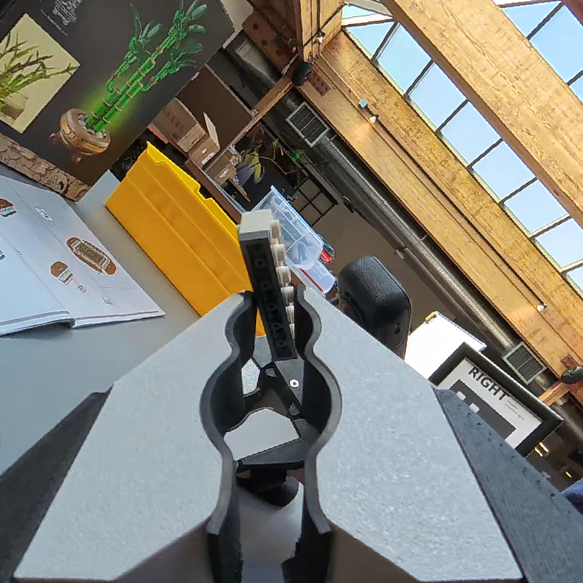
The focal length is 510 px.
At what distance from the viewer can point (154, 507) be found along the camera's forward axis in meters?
0.070

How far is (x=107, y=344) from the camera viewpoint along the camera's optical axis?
0.382m

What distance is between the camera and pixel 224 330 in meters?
0.112

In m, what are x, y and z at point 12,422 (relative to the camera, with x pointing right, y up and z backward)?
(-0.133, -0.064, -0.234)

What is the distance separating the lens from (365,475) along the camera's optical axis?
0.250ft

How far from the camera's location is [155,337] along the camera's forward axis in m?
0.479

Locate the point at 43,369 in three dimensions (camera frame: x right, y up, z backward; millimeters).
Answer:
(-146, -47, -290)

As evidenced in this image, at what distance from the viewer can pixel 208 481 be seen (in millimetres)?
75

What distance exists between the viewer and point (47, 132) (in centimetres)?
50.4

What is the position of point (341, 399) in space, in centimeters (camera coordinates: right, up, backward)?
(0.9, -2.0, -9.2)

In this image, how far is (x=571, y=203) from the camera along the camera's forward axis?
4554 millimetres

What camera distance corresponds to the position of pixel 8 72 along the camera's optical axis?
0.444m
